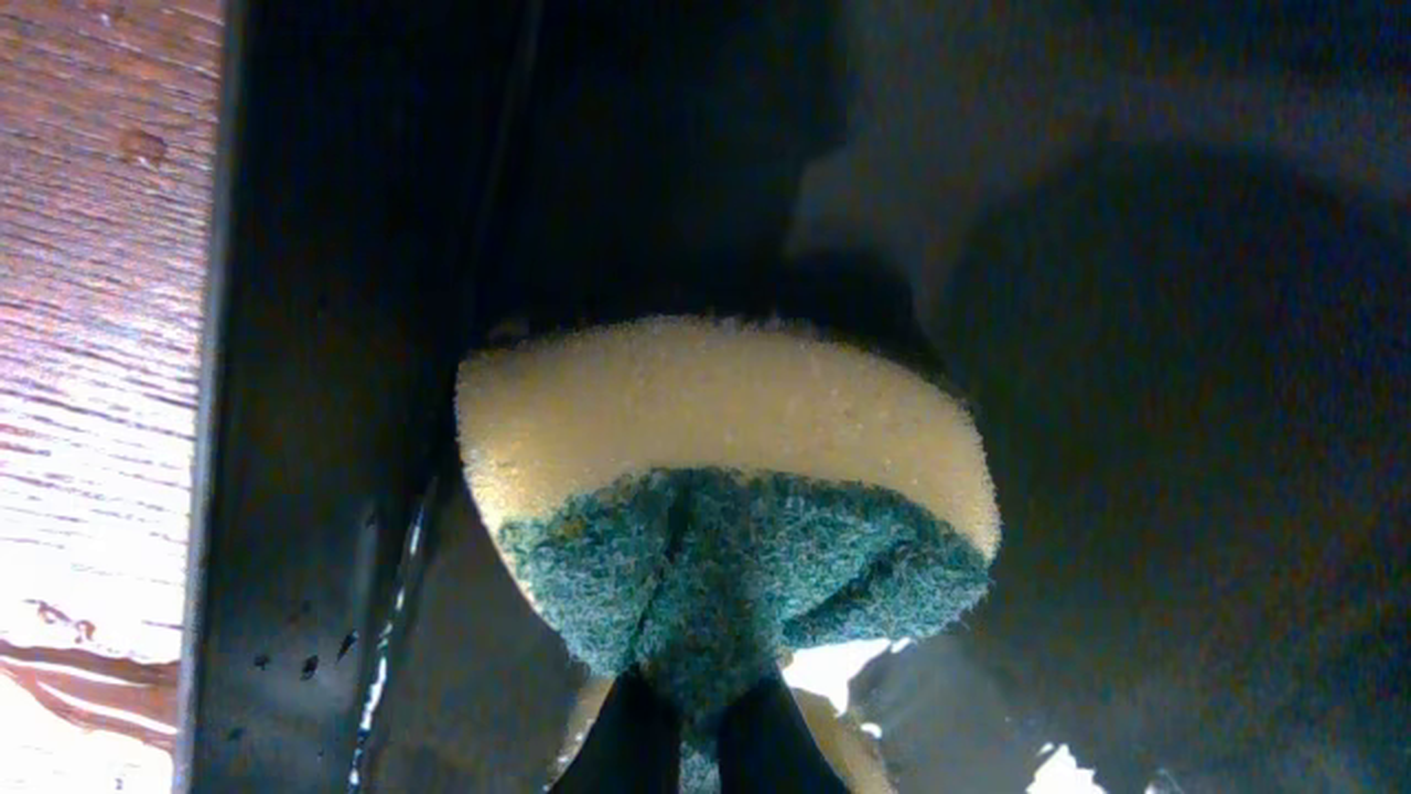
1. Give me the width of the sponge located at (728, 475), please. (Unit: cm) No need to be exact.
Best guess: 5 cm.
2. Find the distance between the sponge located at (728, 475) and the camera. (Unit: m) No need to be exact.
Estimated at 0.07 m.
